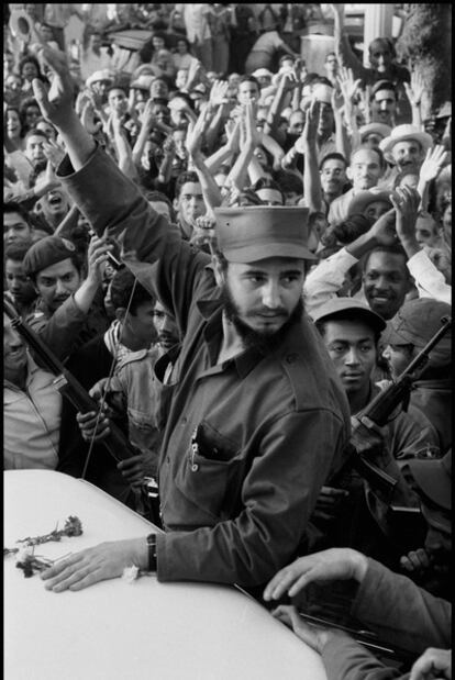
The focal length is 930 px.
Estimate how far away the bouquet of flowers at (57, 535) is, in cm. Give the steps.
Edge pixels: (4, 557), (78, 518)
Actual span ≈ 17.6 cm
Span in pixels = √((78 - 4)² + (557 - 518)²) = 84 px
Distance from the camera = focal length × actual span / span in pixels = 930 × 17.6 / 84 = 194.9 cm
